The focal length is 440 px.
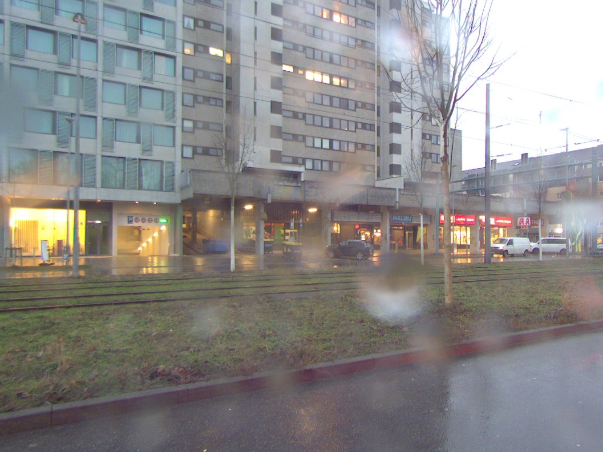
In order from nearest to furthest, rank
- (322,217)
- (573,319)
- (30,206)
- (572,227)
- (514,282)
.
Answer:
(573,319)
(514,282)
(30,206)
(322,217)
(572,227)

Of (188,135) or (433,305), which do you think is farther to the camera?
(188,135)

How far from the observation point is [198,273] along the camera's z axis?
14218 millimetres

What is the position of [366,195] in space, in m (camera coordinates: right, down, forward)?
(6.64, -3.01, 44.24)

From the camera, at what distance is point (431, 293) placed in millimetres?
9467

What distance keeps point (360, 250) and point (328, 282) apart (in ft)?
84.0

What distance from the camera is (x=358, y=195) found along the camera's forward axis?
144ft

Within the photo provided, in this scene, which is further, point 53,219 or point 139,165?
point 139,165

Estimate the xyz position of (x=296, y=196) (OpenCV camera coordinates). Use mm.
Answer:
(-411, -2594, 40498)

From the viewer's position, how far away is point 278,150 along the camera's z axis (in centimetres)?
5128

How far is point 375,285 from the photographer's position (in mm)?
10421

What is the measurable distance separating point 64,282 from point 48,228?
1042 inches

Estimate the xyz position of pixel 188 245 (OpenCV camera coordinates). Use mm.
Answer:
(-11214, 1899, 44377)

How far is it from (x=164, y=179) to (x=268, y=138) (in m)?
17.4

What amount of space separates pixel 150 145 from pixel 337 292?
30.4m

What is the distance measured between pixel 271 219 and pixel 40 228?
2083cm

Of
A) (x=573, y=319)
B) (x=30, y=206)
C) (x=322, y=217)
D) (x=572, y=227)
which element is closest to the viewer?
(x=573, y=319)

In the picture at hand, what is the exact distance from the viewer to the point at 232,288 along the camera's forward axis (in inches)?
398

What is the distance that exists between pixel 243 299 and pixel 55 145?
3024 cm

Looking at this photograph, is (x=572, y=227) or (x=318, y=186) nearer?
(x=318, y=186)

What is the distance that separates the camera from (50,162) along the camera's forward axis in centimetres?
3268

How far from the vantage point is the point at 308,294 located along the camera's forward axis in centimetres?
900

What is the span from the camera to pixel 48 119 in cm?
3270
